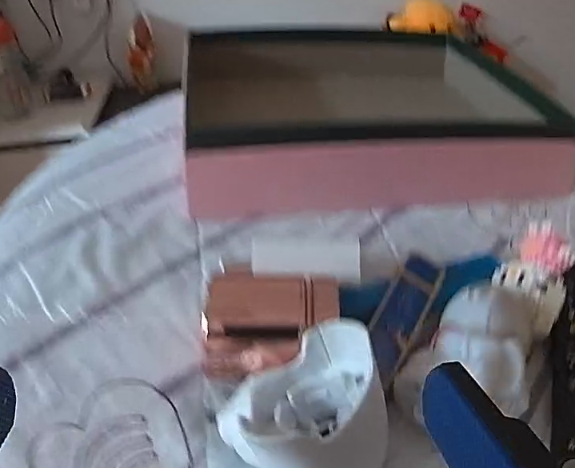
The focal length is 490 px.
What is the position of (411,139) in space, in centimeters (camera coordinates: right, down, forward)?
(7.3, -5.4, 27.8)

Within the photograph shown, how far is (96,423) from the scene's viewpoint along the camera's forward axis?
17.2 cm

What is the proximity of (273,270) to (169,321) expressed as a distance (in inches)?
2.16

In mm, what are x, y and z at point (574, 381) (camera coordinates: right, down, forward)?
(125, 62, 179)

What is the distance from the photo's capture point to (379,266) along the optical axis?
0.850ft

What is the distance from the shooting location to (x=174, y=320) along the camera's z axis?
0.220m

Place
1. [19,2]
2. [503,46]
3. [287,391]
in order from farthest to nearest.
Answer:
1. [503,46]
2. [19,2]
3. [287,391]

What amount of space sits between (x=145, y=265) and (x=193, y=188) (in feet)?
0.173

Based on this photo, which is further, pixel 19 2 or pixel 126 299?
pixel 19 2

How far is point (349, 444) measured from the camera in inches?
5.51

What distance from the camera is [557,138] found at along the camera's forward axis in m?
0.295

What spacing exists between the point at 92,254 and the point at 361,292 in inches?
5.66

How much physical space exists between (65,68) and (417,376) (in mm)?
1368

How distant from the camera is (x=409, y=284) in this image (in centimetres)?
21.2

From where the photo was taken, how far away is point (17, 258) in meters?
0.246

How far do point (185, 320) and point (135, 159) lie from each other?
0.542 ft

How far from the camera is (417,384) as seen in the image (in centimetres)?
17.7

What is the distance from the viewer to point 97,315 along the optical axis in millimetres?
219

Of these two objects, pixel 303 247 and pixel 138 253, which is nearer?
pixel 303 247

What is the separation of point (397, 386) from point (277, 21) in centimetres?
129.7

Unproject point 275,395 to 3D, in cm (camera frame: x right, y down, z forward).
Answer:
(-0.3, 5.3, 15.7)

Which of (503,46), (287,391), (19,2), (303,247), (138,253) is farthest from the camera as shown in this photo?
(503,46)

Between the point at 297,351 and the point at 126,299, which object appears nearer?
the point at 297,351
